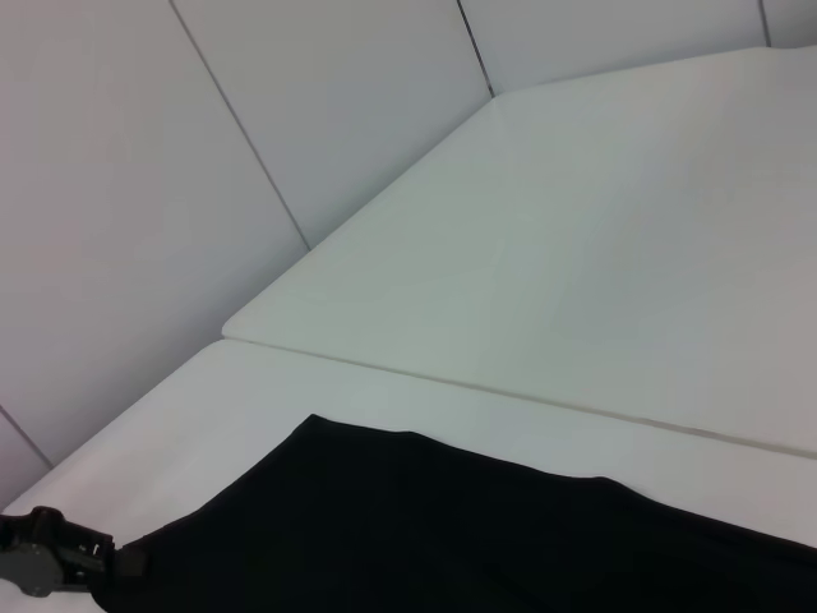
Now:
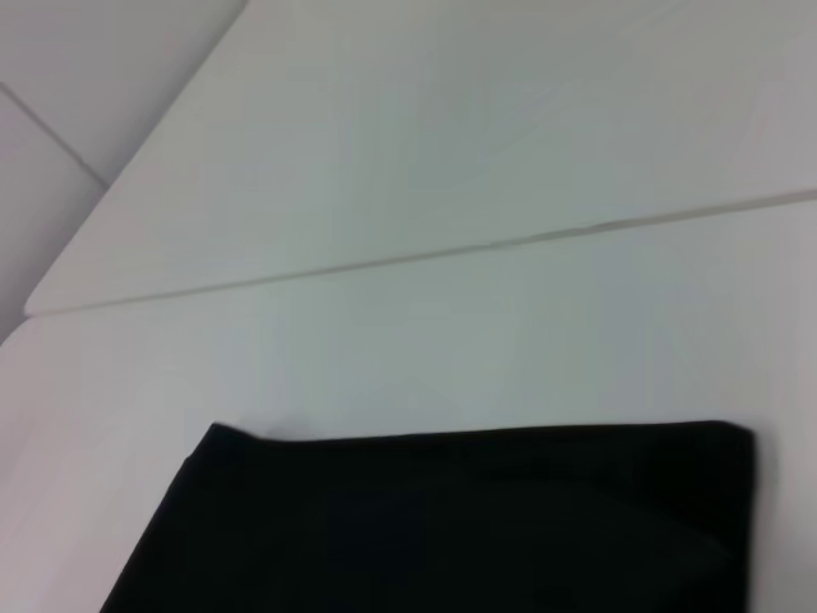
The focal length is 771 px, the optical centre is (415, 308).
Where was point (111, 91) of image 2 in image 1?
[336, 174]
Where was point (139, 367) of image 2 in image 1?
[304, 414]
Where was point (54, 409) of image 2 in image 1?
[230, 424]
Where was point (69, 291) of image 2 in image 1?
[261, 330]
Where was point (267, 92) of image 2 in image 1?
[460, 214]
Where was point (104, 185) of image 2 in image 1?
[307, 247]
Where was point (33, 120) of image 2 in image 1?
[272, 185]
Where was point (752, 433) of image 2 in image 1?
out of view
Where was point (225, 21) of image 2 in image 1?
[441, 135]
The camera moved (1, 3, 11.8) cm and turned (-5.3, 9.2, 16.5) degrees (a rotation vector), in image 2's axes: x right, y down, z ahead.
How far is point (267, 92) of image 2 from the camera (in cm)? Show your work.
Same point in image 1: (460, 214)
Lens distortion: small
Corrected for the turn = (460, 214) rotated by (5.3, -9.2, -16.5) degrees = (298, 149)
Parallax in y = 149 − 92 = 57 px
Pixels from centre = 149 − 308 = -159 px
Depth = (focal length × move down − pixels from centre × move ahead) ÷ parallax = (771 × 3 − (-159) × 11.8) ÷ 57 = (2313 − (-1876.2)) ÷ 57 = 4189.2 ÷ 57 = 73.5 cm
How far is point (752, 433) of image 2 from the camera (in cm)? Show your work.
Same point in image 1: out of view, so can't triangulate
Estimated depth ≈ 25.9 cm
